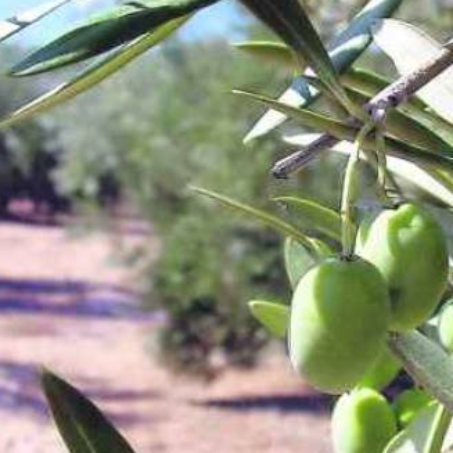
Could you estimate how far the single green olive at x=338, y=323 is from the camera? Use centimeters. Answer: Approx. 33.6 centimeters.
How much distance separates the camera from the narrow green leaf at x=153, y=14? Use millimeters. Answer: Approx. 362 millimeters.
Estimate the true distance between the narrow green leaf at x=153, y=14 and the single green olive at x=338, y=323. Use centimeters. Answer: Approx. 7.5 centimeters.
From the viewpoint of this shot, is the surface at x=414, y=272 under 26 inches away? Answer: Yes.
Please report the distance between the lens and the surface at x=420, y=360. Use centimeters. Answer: Approx. 41.8 centimeters.
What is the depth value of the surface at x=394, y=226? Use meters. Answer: Approx. 0.346 meters.
